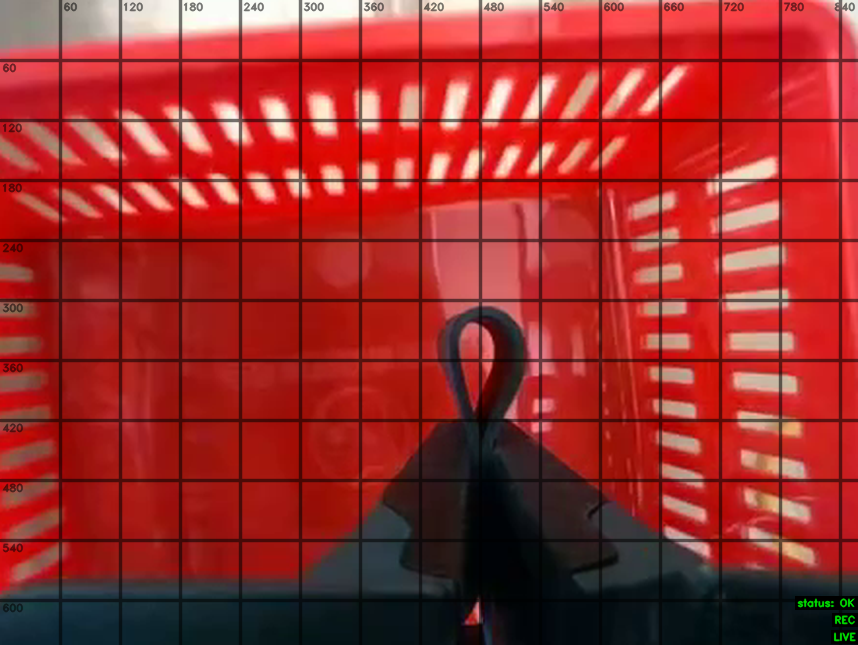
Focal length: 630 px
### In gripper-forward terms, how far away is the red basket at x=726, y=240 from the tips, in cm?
roughly 1.3 cm

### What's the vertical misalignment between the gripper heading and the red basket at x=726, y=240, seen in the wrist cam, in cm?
up: 3.5 cm

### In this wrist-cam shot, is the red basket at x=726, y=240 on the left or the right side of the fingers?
right

